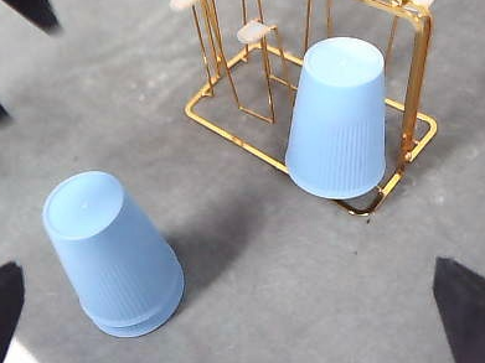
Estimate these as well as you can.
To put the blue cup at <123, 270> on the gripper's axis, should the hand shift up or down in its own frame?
Down.
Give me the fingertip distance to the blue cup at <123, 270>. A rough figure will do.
28 cm.
